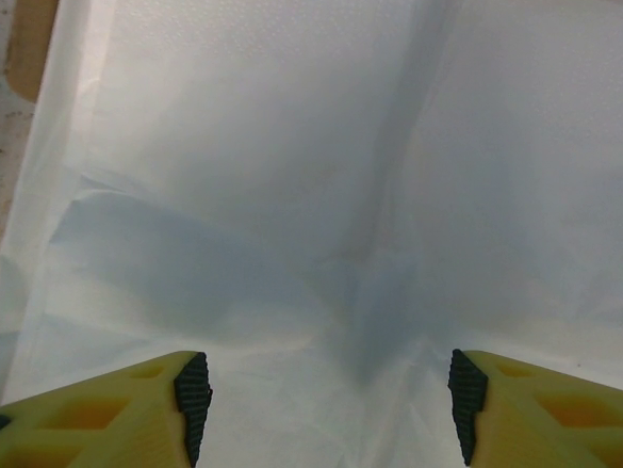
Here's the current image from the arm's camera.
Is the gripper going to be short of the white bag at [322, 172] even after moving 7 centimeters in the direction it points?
Nope.
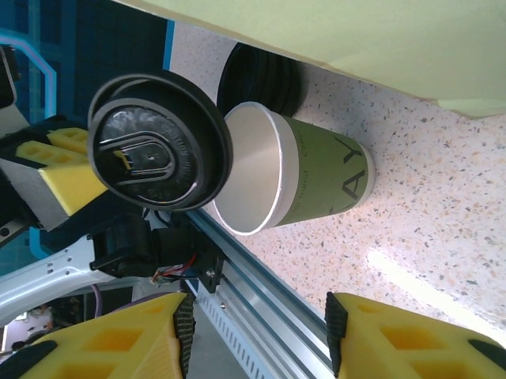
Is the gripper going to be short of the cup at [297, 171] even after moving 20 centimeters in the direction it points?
Nope.
